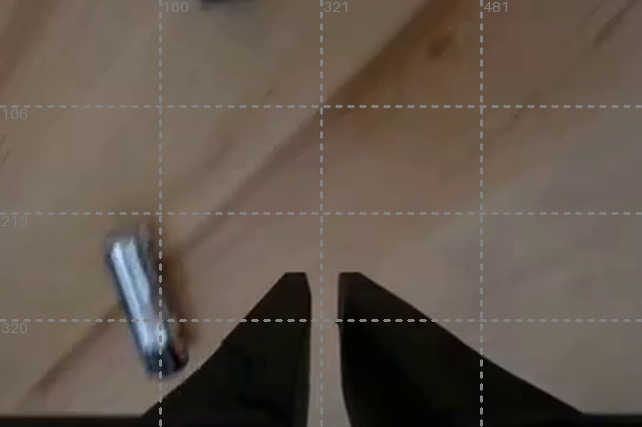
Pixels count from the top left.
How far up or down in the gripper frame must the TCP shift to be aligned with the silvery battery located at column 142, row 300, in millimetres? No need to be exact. The silvery battery located at column 142, row 300 is 32 mm down.
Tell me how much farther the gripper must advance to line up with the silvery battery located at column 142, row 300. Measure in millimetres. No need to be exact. The silvery battery located at column 142, row 300: 54 mm.
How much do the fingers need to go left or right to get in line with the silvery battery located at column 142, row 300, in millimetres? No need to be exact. 50 mm to the left, more or less.
